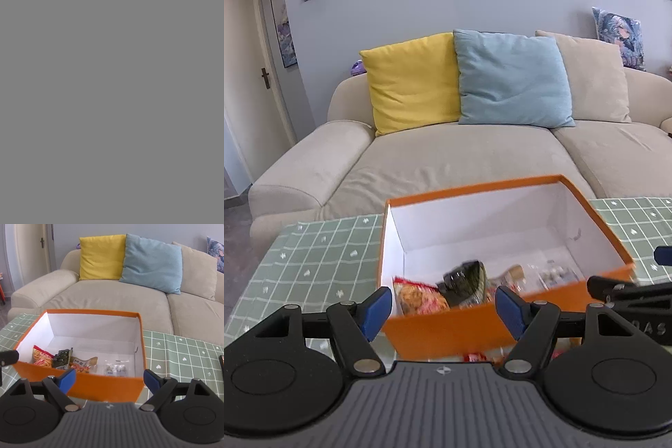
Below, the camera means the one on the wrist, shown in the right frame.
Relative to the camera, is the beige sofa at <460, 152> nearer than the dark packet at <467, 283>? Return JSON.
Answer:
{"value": false}
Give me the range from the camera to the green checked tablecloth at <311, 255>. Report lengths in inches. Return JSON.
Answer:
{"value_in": 18.7}
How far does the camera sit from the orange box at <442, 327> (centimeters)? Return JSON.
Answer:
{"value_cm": 23.7}
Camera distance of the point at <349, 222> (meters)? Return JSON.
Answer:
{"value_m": 0.549}
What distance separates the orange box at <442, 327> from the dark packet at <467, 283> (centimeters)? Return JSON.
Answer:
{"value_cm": 10.2}
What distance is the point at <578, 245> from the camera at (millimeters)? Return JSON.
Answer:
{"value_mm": 367}
